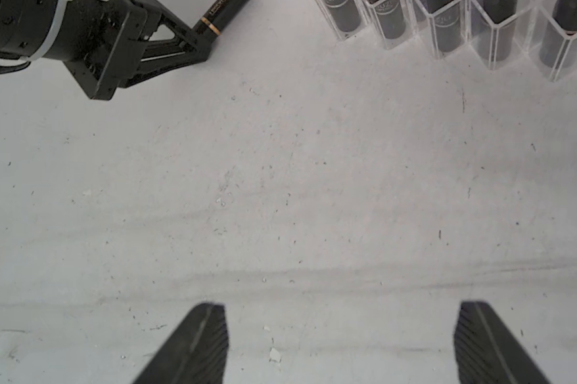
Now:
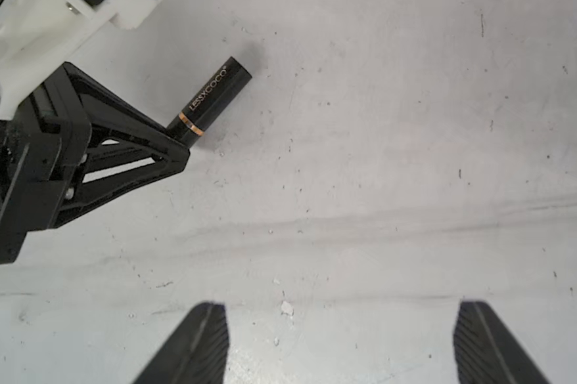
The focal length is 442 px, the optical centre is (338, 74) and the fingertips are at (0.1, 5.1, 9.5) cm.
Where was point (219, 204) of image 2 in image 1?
[217, 251]
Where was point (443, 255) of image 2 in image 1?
[422, 309]
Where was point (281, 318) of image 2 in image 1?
[269, 365]
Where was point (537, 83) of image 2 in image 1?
[509, 156]
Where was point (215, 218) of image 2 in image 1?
[212, 265]
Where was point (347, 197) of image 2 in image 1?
[337, 251]
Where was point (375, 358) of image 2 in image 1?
out of view
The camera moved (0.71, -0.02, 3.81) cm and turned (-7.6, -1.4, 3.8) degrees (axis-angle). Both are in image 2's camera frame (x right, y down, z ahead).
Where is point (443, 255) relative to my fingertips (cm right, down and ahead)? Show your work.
Match in image 1: (422, 309)
Lens distortion: small, but non-square pixels can throw off triangulation
Depth by eye ≈ 25.0 cm
Right of the camera ≈ 5.9 cm
Down from the camera ≈ 9.6 cm
Offset = (right, down, depth) − fingertips = (5.9, 9.6, 25.0) − (0.1, 5.1, 9.5) = (5.8, 4.5, 15.5) cm
Is that point where the fingertips would close? no
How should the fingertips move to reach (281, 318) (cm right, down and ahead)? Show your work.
Match in image 1: (269, 365)
Lens distortion: small, but non-square pixels can throw off triangulation
Depth by eye ≈ 26.8 cm
Right of the camera ≈ -3.5 cm
Down from the camera ≈ 13.9 cm
Offset = (right, down, depth) − fingertips = (-3.5, 13.9, 26.8) − (0.1, 5.1, 9.5) = (-3.6, 8.8, 17.3) cm
Is that point where the fingertips would close? no
